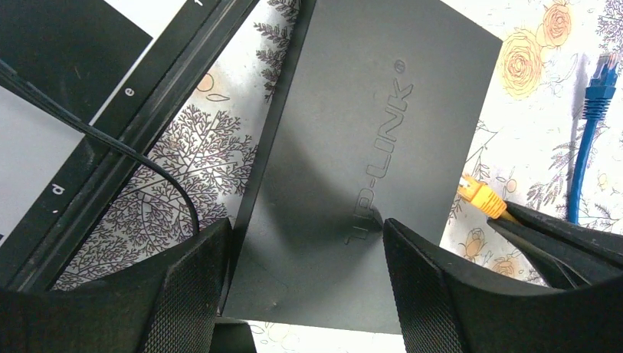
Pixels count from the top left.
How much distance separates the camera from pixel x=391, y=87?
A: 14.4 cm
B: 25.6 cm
A
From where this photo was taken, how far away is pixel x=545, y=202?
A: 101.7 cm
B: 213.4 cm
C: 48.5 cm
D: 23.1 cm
D
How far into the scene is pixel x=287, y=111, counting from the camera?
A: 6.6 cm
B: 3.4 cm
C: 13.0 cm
C
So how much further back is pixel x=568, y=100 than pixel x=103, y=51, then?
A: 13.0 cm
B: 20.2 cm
A
